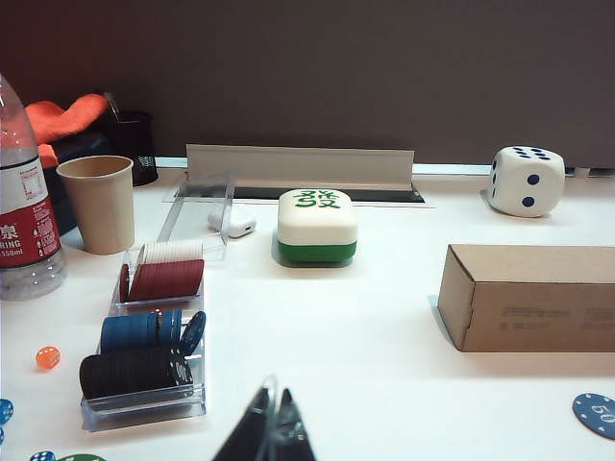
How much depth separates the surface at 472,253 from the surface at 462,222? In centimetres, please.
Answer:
21.8cm.
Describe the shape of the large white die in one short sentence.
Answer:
It is a cube with rounded corners and edges.
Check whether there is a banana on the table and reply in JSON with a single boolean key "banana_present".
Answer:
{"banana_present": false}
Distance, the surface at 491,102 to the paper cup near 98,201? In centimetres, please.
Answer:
59.5cm.
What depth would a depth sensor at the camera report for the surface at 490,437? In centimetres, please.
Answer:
28.5cm.
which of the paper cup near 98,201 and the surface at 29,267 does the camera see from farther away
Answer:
The paper cup near 98,201.
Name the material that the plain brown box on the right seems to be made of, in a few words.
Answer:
Brown cardboard
